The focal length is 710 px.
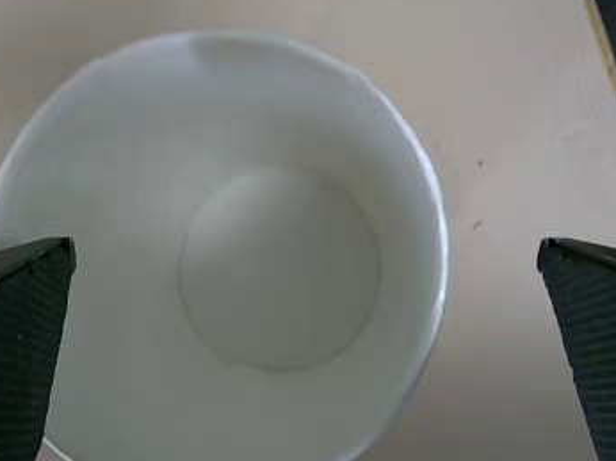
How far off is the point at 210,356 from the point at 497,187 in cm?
8.5

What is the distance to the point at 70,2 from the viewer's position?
0.20 m

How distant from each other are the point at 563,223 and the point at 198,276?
0.308 feet

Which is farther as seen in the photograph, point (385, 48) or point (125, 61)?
point (385, 48)

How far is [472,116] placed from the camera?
0.19 meters

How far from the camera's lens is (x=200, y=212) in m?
0.18

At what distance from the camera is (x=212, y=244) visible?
7.32 inches

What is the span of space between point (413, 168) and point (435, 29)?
98 millimetres

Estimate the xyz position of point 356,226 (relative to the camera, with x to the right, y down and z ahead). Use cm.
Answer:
(1.2, -0.1, 18.1)

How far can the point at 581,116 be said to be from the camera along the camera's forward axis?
0.610 ft

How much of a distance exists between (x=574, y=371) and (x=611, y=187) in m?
0.10

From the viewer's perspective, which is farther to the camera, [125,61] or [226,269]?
[226,269]

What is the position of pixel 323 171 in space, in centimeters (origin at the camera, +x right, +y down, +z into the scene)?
(0.3, -1.5, 17.9)

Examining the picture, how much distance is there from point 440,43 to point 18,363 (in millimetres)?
147

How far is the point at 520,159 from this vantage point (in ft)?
0.61

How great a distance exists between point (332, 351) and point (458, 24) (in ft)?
0.30

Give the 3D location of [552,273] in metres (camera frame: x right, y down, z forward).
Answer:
(0.035, 0.006, 0.105)

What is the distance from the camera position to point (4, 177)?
105 millimetres

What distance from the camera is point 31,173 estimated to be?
0.360 feet

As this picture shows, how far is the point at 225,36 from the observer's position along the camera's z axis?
10.9cm
